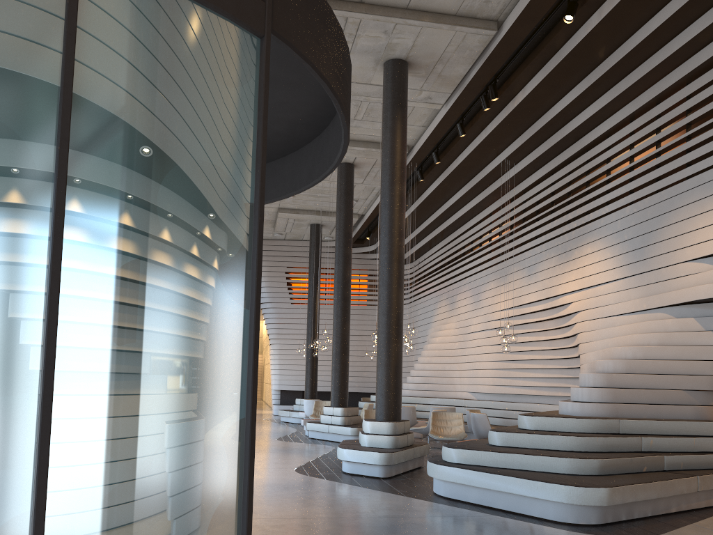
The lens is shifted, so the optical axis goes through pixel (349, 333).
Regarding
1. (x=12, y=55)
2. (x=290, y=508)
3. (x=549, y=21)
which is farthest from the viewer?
(x=549, y=21)

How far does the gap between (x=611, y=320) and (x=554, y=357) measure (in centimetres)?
268

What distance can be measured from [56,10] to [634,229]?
8704mm

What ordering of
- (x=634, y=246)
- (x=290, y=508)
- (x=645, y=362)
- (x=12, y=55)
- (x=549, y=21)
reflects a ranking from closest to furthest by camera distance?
(x=12, y=55)
(x=290, y=508)
(x=645, y=362)
(x=549, y=21)
(x=634, y=246)

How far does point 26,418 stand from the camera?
1.53 metres

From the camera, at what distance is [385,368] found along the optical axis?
28.5 ft

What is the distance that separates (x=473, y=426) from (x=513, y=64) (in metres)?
6.03

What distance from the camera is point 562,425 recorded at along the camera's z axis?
23.1 feet

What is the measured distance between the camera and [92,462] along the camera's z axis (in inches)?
63.5

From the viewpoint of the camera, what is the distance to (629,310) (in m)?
8.79

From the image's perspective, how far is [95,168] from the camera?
1.65m

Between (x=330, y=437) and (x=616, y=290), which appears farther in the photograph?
(x=330, y=437)

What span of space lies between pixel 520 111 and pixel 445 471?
6453 mm

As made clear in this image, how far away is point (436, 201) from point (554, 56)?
21.7ft

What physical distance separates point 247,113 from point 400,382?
274 inches

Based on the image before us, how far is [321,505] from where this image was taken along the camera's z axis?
618cm

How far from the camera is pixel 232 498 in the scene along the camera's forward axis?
191cm

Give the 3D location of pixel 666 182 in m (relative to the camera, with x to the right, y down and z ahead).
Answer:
(4.23, -2.01, 8.18)

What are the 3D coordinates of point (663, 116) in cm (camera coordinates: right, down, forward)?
(428, -296, 837)

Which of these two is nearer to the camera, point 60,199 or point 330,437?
point 60,199

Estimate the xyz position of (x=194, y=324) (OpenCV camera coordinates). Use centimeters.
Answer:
(-46, -3, 182)

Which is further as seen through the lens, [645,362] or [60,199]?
[645,362]

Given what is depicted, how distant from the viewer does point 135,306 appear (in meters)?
1.70
